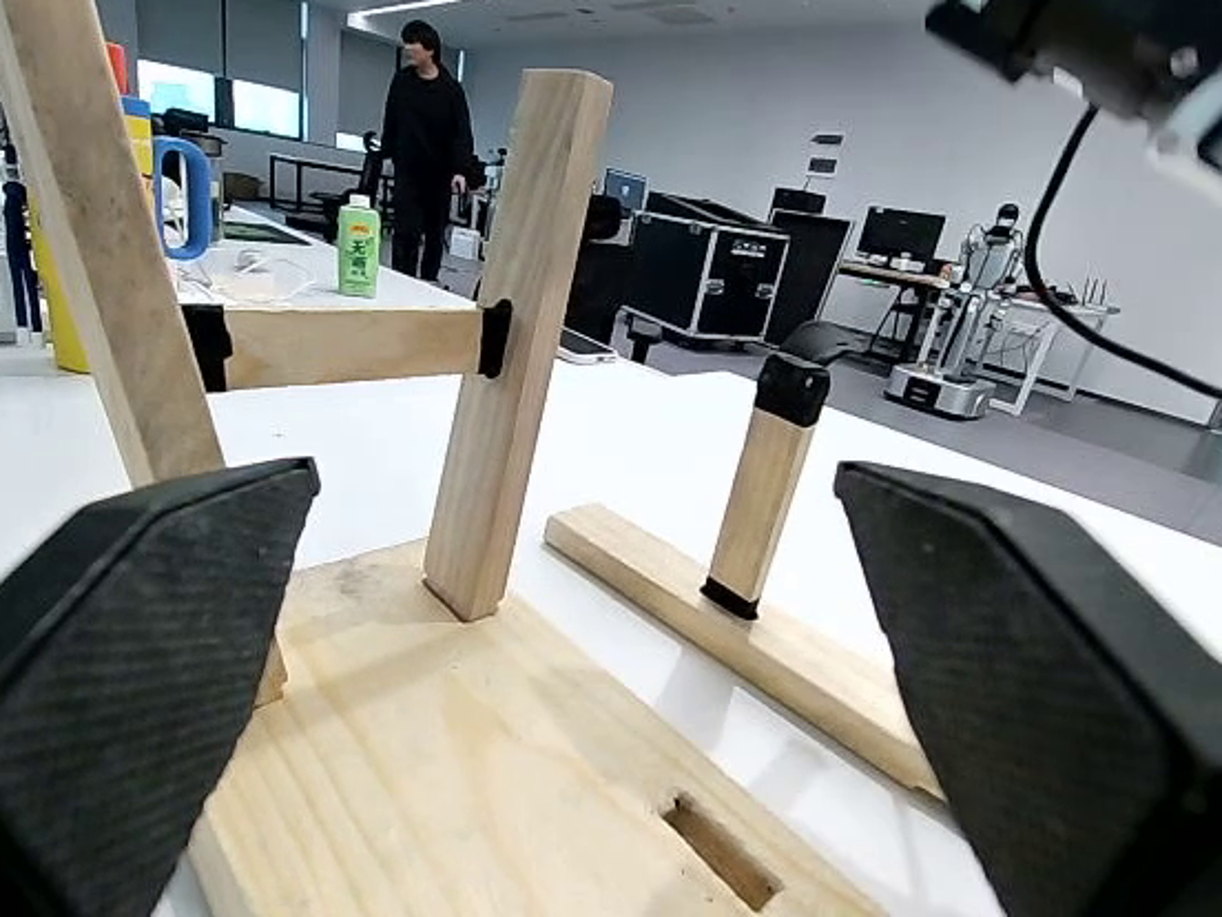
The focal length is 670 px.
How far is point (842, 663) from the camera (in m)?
0.297
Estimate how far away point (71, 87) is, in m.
0.146
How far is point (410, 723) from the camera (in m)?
0.214
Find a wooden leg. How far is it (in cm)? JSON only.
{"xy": [561, 120], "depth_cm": 24.8}
